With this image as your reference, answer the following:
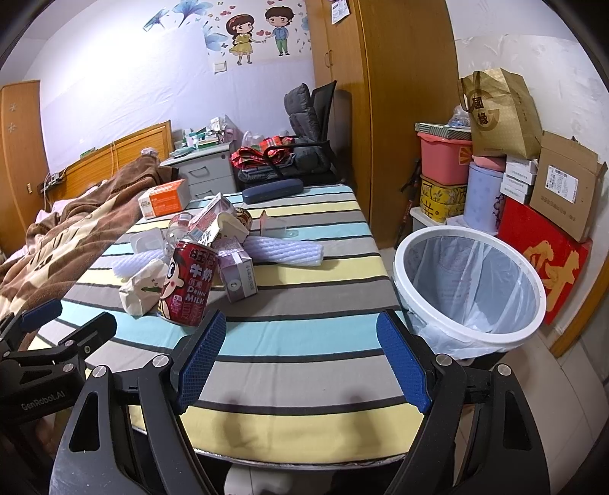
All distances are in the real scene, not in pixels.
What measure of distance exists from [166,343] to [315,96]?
1.244 meters

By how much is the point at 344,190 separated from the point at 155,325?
1.557 feet

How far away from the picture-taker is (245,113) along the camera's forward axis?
1373 mm

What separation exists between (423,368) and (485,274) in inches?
14.69

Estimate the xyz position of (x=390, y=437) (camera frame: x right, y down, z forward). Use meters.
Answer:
(0.068, 0.135, 0.122)

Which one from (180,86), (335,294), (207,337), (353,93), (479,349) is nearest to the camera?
(207,337)

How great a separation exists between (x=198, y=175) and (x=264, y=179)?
1.284 feet

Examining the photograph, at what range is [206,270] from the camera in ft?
0.729

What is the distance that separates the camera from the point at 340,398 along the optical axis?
0.159 metres

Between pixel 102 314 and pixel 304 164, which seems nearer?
pixel 102 314

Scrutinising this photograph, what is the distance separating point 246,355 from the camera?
0.201m

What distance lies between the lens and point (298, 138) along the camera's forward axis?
1227mm

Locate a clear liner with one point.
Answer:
(470, 289)

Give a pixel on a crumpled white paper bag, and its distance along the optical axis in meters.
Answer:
(143,286), 0.261 meters

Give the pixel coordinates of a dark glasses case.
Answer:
(272, 190)

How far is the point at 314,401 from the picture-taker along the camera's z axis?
0.158m

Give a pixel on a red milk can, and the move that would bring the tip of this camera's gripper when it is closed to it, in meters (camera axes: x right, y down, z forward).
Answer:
(188, 282), offset (-0.106, -0.008, 0.078)

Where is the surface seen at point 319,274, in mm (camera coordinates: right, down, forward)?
(27, 27, 293)

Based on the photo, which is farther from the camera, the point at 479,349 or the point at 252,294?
the point at 252,294

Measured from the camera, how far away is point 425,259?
1.141ft

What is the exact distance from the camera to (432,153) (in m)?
0.785
